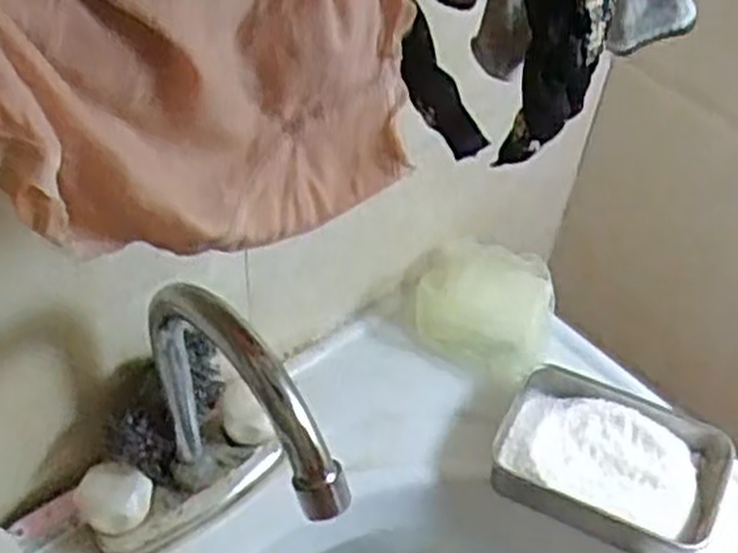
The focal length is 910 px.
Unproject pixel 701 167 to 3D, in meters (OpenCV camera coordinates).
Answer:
(0.262, -0.086, 0.714)

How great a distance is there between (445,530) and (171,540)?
0.606 feet

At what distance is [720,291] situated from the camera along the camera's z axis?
2.447ft

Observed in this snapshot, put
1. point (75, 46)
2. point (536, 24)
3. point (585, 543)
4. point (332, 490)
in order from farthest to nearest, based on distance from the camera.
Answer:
point (585, 543) → point (332, 490) → point (536, 24) → point (75, 46)

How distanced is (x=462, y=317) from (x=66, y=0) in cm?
44.8

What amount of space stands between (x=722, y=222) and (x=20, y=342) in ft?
1.753

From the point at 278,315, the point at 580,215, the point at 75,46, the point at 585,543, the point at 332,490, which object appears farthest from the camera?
the point at 580,215

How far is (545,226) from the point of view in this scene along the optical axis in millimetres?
812

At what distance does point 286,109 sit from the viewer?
1.098 feet

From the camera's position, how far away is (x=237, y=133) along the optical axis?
12.65 inches

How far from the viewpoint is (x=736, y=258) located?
0.730 metres

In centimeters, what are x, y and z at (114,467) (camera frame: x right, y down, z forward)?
(-15.2, 11.4, 55.0)

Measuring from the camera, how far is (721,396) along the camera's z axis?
0.753 m

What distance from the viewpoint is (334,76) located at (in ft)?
1.062

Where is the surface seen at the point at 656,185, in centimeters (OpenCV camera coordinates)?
(23.6, -7.5, 74.6)

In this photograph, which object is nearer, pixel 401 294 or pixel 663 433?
pixel 663 433

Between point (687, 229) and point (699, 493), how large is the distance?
240mm

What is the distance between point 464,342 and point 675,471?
6.65 inches

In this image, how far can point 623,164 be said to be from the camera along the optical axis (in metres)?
0.746

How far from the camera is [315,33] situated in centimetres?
31.0

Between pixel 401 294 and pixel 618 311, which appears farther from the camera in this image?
pixel 618 311

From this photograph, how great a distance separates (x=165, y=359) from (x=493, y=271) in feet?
0.927
